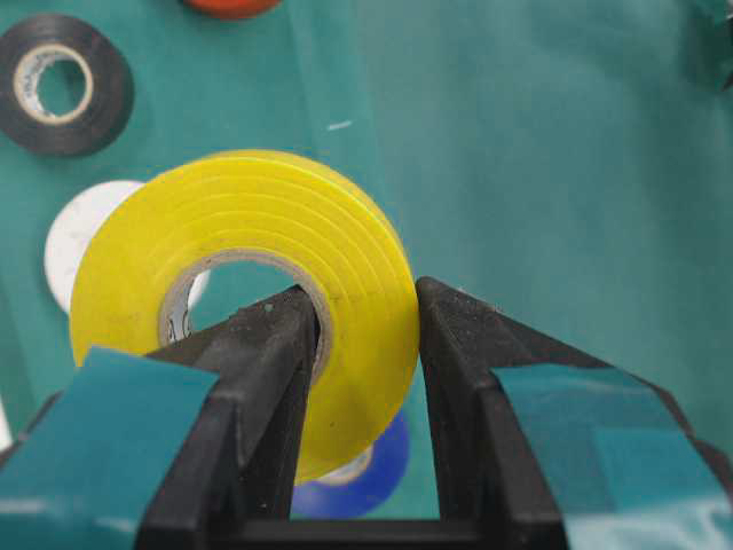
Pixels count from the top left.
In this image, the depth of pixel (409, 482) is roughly 15.1 inches.
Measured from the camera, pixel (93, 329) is 5.9 inches away.
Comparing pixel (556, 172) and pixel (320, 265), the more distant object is pixel (556, 172).
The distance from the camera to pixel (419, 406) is 15.0 inches.
